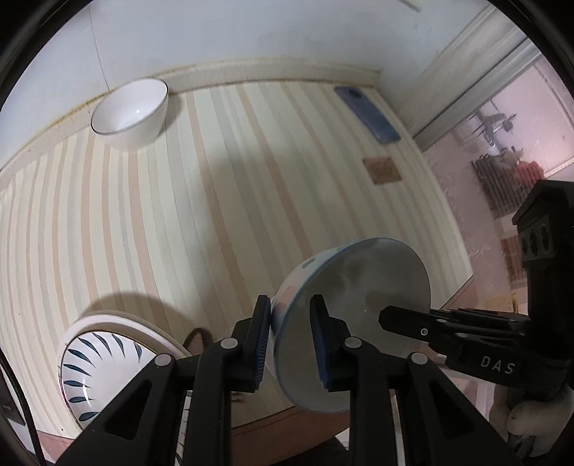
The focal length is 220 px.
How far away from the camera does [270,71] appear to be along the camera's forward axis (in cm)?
29.9

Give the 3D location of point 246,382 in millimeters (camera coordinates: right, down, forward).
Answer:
(-14, 48, 63)

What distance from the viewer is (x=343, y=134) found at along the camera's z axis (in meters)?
0.321

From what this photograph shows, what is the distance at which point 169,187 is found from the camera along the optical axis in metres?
0.229

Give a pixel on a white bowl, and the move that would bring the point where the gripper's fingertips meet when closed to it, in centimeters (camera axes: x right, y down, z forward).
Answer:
(131,111), offset (-24.9, -24.4, 10.3)

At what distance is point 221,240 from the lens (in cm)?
23.1

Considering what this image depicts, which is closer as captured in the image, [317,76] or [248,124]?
[248,124]

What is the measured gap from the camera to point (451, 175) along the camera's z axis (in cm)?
40.4

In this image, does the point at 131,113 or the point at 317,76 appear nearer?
the point at 131,113

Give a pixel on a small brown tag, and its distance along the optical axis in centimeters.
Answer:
(381, 170), 32.1 centimeters

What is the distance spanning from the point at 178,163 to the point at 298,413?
0.336m

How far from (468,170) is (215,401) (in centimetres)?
57.4

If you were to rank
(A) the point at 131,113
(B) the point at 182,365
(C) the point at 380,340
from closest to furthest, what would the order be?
(B) the point at 182,365
(C) the point at 380,340
(A) the point at 131,113

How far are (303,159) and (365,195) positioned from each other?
0.334 ft

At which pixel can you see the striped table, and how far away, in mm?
(222, 200), 242 mm

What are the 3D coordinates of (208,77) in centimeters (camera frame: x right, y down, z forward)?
(-13.1, -27.1, 26.6)

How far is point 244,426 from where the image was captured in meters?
0.181

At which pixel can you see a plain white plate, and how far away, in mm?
[150,326], 160 mm

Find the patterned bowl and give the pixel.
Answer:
(344, 286)

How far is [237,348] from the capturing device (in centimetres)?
7.3

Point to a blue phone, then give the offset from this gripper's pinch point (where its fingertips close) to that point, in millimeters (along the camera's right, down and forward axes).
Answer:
(367, 114), offset (151, -281, 219)

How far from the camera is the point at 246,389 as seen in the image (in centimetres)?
6.4

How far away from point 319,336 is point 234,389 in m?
0.040
